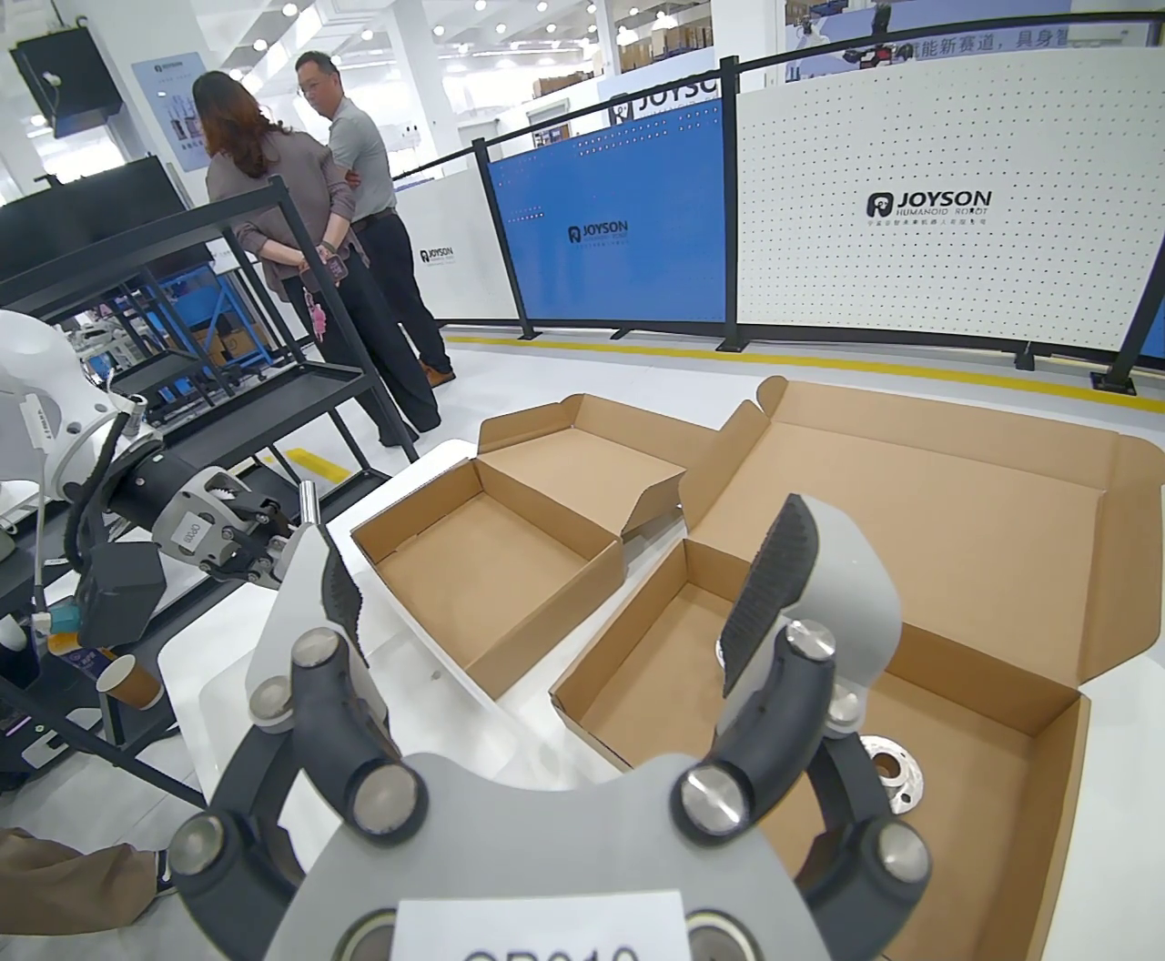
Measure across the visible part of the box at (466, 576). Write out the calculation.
Physical size: about 21.3 cm
Opposite edges: (417, 621), (551, 500)
Size in the image = sqrt((551 - 417)^2 + (621 - 500)^2) = 181 px
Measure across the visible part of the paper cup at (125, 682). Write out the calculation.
Physical size: about 9.3 cm
Opposite edges: (109, 666), (150, 707)
Size in the image = sqrt((150 - 109)^2 + (707 - 666)^2) = 58 px
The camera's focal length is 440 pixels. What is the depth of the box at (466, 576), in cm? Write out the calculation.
Depth = focal length * physical size / size in the image = 440 * 21.3 / 181 = 51.8 cm
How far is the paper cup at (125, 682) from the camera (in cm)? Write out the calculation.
Depth = focal length * physical size / size in the image = 440 * 9.3 / 58 = 70.6 cm
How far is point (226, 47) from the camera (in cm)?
268.5
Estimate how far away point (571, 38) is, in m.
3.263
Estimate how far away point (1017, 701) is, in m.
0.288
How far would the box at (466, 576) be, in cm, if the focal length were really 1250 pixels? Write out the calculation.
Depth = focal length * physical size / size in the image = 1250 * 21.3 / 181 = 147.1 cm
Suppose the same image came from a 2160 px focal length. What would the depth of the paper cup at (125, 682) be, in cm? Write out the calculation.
Depth = focal length * physical size / size in the image = 2160 * 9.3 / 58 = 346.3 cm
